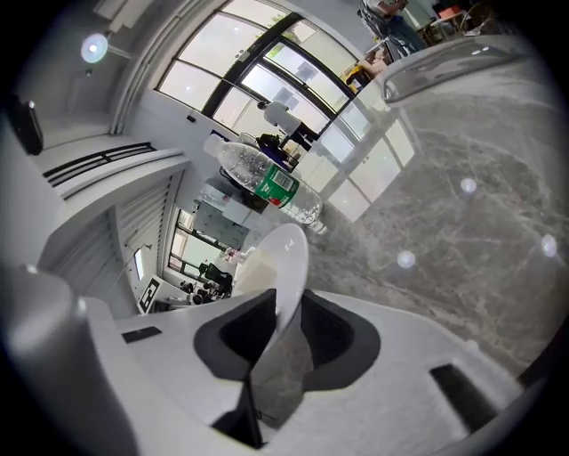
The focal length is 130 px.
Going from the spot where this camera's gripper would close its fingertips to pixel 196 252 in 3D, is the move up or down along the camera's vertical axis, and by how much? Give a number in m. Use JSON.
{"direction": "down", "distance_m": 0.925}

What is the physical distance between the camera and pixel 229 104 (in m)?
2.292

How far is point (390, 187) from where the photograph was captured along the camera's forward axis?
140 mm

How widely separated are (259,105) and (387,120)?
2.871 metres

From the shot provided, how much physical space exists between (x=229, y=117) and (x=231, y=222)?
8.111ft

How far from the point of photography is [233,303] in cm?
8.1

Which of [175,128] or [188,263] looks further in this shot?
[188,263]

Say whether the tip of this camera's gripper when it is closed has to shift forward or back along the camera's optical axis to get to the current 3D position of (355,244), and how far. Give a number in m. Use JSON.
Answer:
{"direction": "forward", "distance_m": 0.046}

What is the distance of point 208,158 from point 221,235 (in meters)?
1.904

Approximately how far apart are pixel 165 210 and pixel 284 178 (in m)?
4.393

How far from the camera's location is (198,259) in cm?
413.6

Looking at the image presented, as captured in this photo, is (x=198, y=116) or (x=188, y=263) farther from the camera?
(x=188, y=263)

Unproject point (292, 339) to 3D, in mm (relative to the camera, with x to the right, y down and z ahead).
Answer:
(9, 158, 149)

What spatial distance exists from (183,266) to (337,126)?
5773mm

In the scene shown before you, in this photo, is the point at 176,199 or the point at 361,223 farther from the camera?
the point at 176,199

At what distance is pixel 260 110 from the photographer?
8.045 feet

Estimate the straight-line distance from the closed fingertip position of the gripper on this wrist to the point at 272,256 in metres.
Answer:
0.049

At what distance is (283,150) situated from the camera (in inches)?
103.47

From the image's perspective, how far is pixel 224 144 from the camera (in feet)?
0.585

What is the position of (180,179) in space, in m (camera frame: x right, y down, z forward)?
(-2.596, -1.085, 2.732)

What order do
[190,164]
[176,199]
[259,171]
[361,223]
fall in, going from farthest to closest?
[176,199]
[190,164]
[259,171]
[361,223]

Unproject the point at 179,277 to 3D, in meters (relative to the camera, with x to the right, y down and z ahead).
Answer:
(-3.910, 1.987, 4.000)

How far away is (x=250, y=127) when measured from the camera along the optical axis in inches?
103.24

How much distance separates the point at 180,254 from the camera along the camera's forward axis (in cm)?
396.3

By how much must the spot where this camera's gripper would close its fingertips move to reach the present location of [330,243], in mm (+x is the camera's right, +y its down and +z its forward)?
(72, -24, 82)

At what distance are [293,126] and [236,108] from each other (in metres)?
1.509

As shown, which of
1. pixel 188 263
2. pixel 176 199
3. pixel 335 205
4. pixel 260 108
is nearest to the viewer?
pixel 335 205
